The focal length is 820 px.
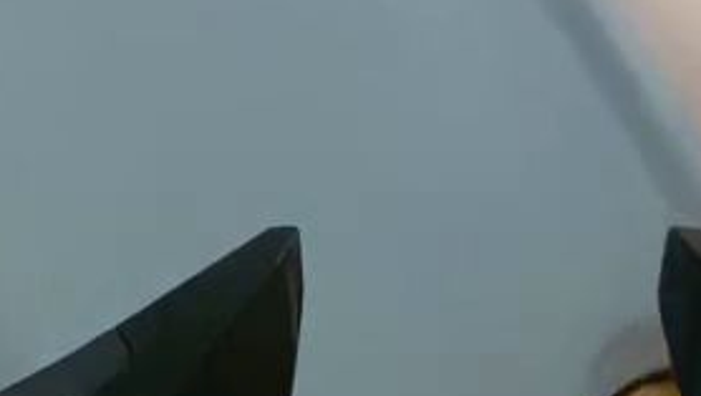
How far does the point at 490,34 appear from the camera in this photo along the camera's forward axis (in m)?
0.356

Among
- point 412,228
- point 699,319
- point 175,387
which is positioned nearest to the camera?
point 175,387

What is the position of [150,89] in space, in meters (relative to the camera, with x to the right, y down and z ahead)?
(-0.098, -0.054, 0.404)

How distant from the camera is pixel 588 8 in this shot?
1.104 feet

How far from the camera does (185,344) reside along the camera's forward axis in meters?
0.074

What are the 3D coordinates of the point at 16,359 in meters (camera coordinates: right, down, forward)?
(-0.166, 0.079, 0.426)

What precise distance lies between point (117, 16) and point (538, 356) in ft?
0.851

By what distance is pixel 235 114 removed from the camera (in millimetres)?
391

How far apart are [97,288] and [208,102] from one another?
0.351ft

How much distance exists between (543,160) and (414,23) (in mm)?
85

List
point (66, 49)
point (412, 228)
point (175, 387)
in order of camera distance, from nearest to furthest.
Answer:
point (175, 387) → point (412, 228) → point (66, 49)

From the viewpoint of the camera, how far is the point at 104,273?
16.19 inches

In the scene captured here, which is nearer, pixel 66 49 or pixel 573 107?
pixel 573 107

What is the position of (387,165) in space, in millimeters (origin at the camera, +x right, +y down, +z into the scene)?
(17, -15, 370)

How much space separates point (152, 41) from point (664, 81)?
24.2 centimetres

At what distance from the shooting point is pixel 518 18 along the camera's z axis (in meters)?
0.353

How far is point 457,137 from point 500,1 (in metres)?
0.064

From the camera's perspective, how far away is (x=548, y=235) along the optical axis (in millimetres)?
350

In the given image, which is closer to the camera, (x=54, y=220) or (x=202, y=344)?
(x=202, y=344)

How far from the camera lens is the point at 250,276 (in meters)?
0.089

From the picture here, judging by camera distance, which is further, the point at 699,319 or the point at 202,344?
the point at 699,319

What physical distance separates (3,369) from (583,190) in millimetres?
299

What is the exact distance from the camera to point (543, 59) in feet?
1.148
